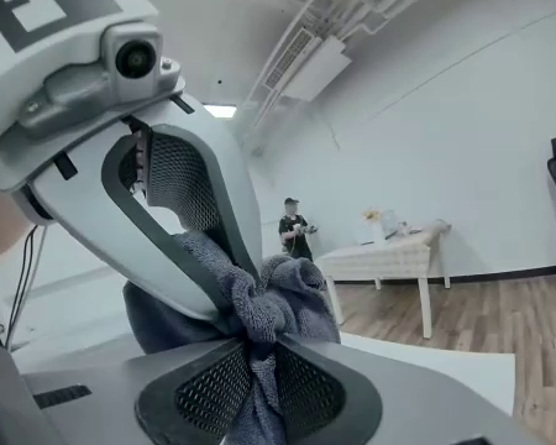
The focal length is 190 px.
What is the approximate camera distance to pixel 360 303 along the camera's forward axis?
6.782ft

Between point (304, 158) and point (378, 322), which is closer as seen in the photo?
point (378, 322)

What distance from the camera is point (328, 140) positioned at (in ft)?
8.949

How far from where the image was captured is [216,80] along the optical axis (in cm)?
231.4

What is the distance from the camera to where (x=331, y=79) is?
220.7 centimetres

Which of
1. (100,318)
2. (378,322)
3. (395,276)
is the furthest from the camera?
(100,318)

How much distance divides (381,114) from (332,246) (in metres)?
2.012

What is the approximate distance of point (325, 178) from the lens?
9.518 ft

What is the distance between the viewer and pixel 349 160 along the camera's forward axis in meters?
2.524

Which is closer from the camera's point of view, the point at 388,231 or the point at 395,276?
the point at 395,276

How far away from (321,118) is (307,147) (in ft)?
1.775

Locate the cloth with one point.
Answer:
[258,356]

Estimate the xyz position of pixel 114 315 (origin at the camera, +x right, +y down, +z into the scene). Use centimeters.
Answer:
(-249.2, 137.5, 202.5)

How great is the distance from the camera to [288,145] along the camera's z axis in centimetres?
340.0

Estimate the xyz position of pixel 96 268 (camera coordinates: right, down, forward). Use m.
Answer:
(-2.792, 0.650, 2.089)

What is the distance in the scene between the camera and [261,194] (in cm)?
388.4

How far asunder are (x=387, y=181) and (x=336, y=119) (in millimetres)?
1149

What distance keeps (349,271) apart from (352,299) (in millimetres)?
952
